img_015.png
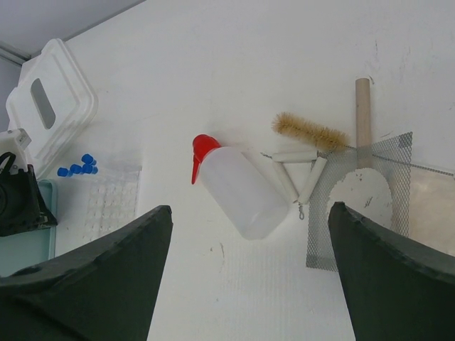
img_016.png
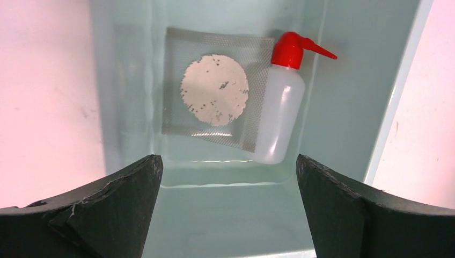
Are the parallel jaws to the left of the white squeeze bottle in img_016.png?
Yes

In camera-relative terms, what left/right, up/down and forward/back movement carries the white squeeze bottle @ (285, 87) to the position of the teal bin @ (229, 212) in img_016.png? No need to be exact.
Left by 62 mm, down by 137 mm, back by 6 mm

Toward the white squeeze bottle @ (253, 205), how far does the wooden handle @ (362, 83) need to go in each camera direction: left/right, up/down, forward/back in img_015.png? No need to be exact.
Left by 111 mm, down by 125 mm, forward by 4 mm

